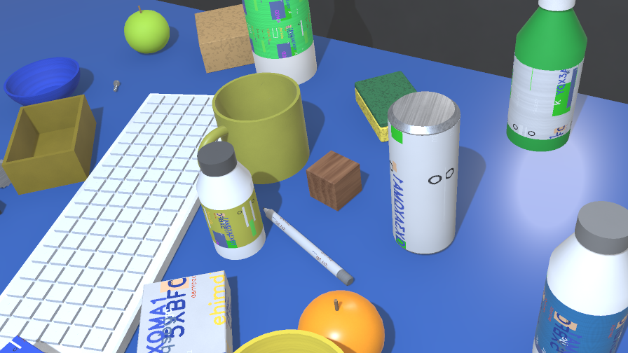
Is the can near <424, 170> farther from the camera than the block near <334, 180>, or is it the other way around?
The block.
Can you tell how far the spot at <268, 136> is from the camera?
0.580 m.
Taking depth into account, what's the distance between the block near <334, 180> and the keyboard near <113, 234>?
0.207 m.
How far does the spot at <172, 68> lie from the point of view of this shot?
0.816 m.
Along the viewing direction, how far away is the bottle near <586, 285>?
0.356 m.
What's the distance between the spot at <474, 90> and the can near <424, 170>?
0.275 m.
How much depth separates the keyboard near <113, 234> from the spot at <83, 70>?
0.281 m.
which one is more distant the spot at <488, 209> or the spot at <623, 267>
The spot at <488, 209>.
